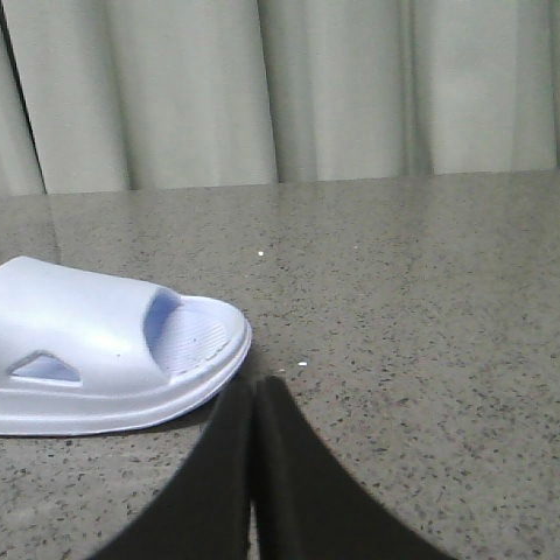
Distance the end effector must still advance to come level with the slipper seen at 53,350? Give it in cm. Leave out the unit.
12.1
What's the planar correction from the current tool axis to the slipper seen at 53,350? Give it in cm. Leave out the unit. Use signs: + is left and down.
(8.6, 4.9)
